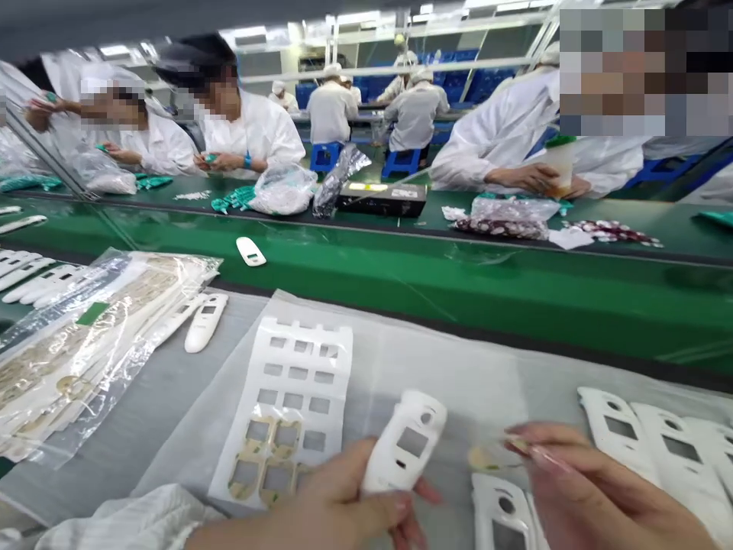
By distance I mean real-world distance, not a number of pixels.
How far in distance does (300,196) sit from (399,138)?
8.748 feet

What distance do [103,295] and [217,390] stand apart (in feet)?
1.138

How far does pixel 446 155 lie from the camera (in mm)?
902

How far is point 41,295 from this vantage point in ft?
0.998

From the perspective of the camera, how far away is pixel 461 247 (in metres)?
0.719

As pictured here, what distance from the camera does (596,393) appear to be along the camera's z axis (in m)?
0.367

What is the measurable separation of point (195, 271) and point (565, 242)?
0.825 metres

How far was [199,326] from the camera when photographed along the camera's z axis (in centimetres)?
32.3

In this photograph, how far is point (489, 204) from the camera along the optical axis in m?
0.639

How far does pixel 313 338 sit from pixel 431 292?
24.55 inches

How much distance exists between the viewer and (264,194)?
0.593 meters

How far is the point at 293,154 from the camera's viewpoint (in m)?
0.833

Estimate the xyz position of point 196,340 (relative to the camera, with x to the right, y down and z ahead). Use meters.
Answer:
(-0.256, 0.134, 0.310)

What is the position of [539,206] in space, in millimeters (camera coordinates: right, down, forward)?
(359, -200, 642)

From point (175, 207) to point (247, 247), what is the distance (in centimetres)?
45.2

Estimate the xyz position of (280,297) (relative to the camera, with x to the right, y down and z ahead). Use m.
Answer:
(-0.145, 0.052, 0.381)

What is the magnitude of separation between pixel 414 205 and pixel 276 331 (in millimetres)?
584

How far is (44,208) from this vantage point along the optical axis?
0.766 metres
